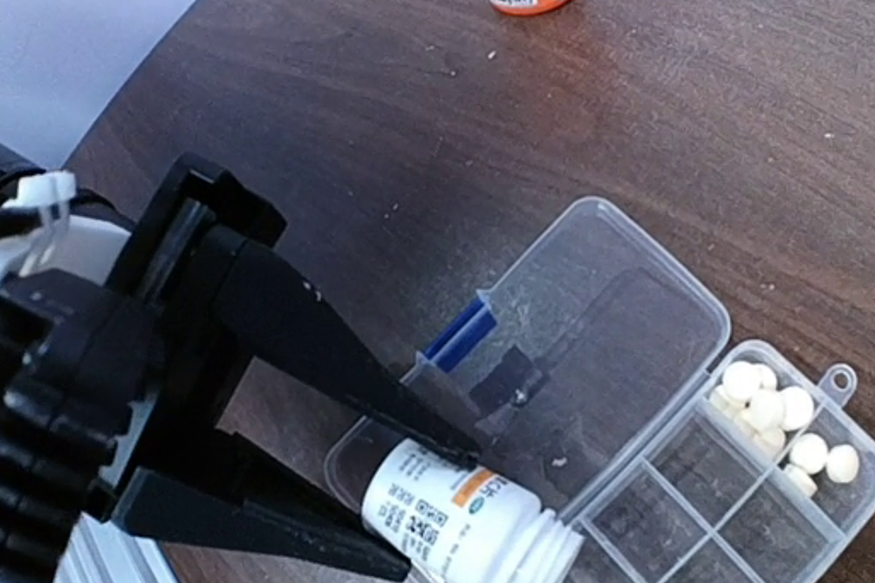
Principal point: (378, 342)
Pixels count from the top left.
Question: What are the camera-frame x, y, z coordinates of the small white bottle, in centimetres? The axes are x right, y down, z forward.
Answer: 2.5, 4.6, 13.4

